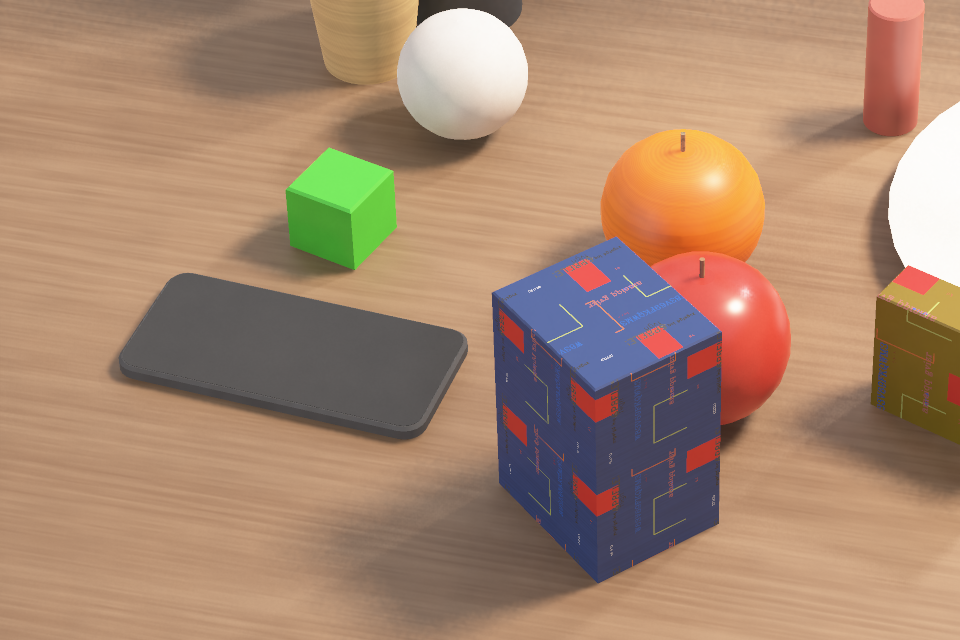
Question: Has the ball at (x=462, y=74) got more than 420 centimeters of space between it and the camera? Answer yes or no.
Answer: No

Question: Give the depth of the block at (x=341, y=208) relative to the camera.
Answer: 171 centimeters

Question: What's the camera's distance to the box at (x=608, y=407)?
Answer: 150 centimeters

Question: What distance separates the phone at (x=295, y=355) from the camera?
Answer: 167 centimeters

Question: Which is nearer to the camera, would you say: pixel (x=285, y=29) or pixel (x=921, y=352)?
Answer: Pixel (x=921, y=352)

